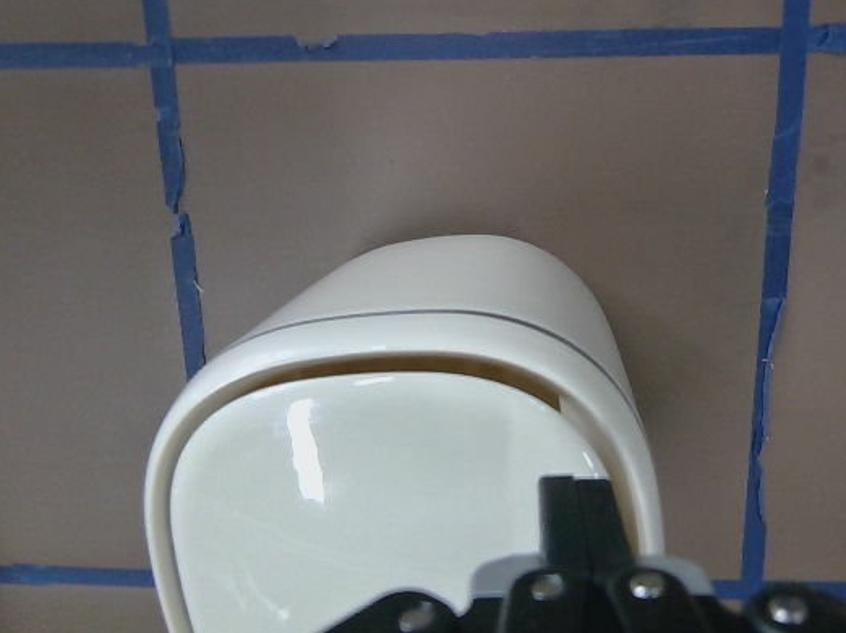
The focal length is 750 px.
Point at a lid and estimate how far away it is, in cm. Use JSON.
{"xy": [326, 494], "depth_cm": 18.0}
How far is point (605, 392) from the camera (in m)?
0.179
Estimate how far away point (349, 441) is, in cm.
17.6
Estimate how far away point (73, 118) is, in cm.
29.8
